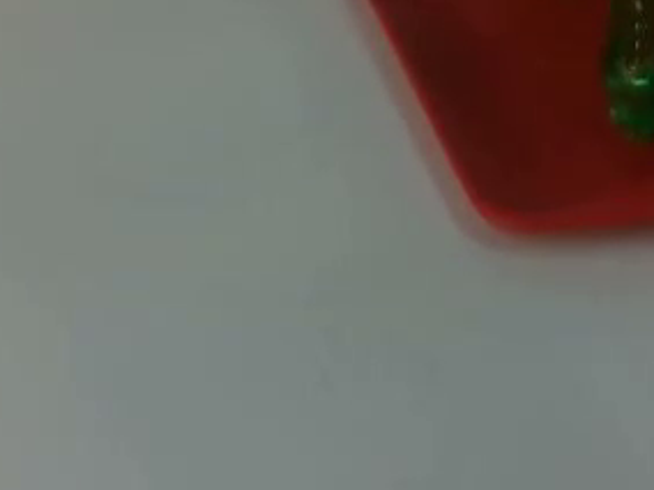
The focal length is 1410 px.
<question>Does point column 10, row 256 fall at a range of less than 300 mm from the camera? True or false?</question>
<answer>False</answer>
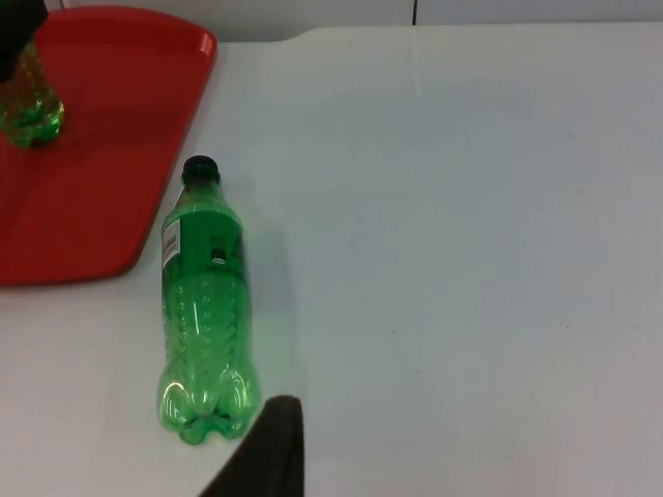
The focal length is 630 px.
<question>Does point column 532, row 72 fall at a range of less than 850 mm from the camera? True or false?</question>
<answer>True</answer>
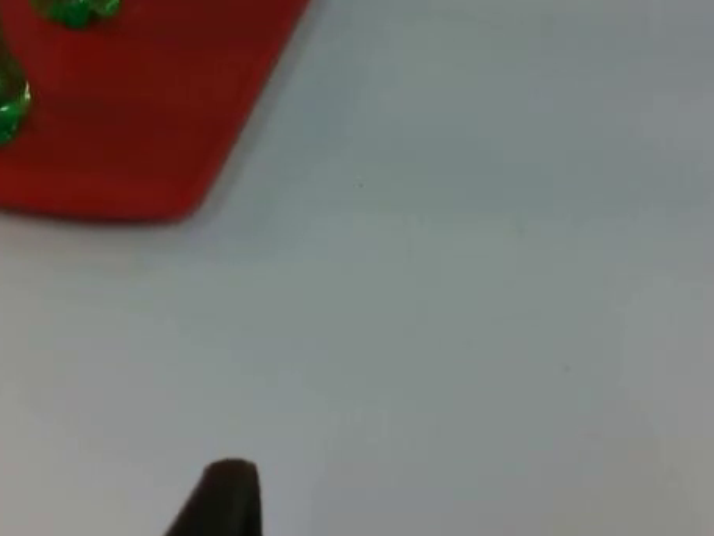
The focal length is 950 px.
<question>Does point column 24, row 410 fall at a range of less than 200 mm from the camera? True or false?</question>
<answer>False</answer>
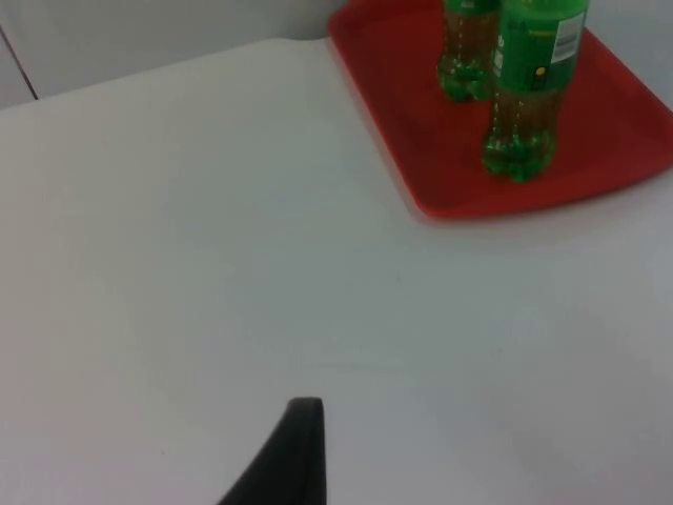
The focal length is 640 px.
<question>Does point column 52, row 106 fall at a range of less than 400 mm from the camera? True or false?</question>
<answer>False</answer>
